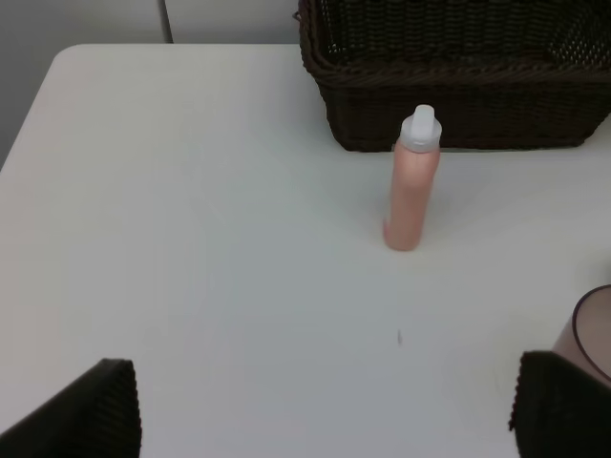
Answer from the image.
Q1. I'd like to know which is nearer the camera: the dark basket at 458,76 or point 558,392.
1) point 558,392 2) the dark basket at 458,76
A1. 1

